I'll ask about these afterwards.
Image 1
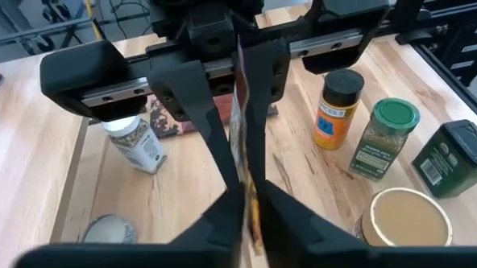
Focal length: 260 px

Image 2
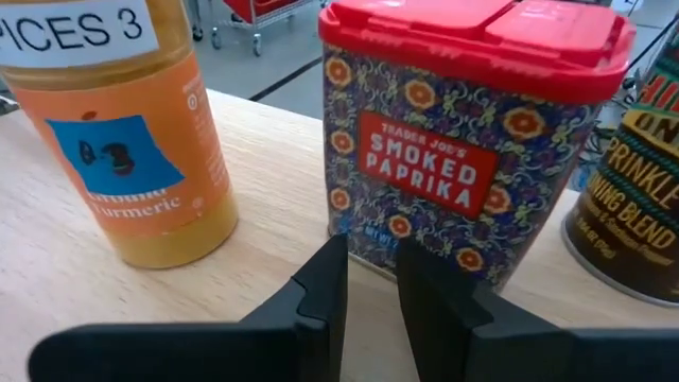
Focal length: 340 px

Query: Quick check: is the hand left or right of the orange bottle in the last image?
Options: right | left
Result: right
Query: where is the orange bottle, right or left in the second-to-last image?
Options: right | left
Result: right
